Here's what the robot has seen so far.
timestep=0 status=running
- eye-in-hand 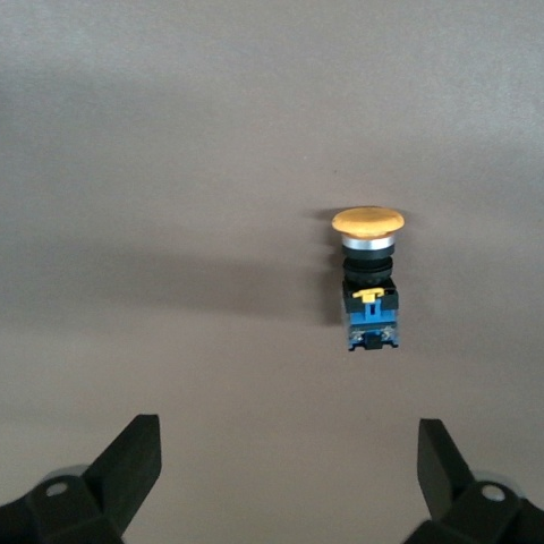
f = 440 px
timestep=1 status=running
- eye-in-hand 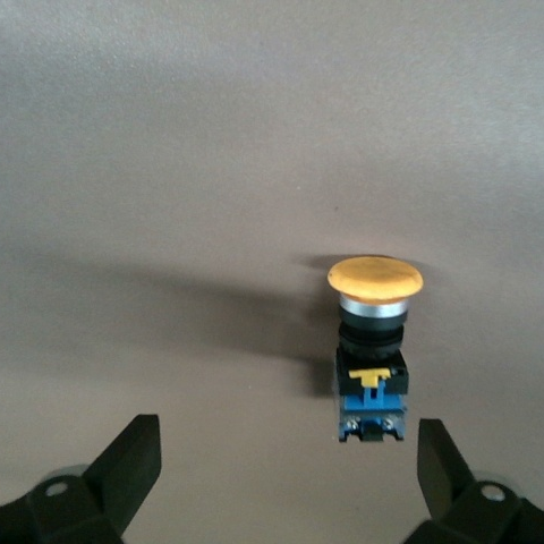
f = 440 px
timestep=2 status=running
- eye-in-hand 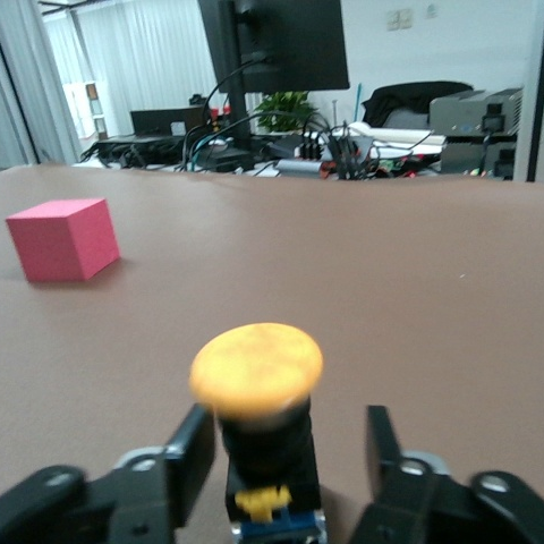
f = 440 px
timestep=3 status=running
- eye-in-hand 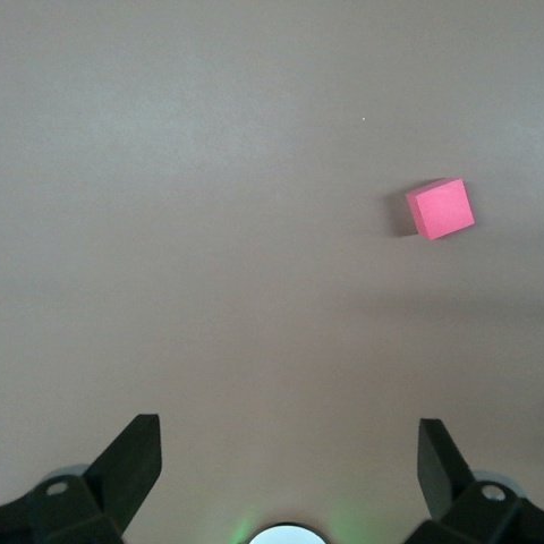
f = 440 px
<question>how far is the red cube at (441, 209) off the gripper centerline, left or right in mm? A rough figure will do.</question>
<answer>162 millimeters to the right.</answer>
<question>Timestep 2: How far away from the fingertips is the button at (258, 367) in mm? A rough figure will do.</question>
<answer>~54 millimeters.</answer>
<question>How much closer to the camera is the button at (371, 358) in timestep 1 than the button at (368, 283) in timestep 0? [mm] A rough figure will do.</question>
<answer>58 millimeters.</answer>
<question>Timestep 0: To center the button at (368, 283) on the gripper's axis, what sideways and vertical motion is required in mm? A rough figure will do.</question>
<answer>38 millimeters to the right, 51 millimeters up.</answer>
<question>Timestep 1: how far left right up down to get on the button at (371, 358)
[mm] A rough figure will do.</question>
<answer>33 millimeters to the right, 26 millimeters up.</answer>
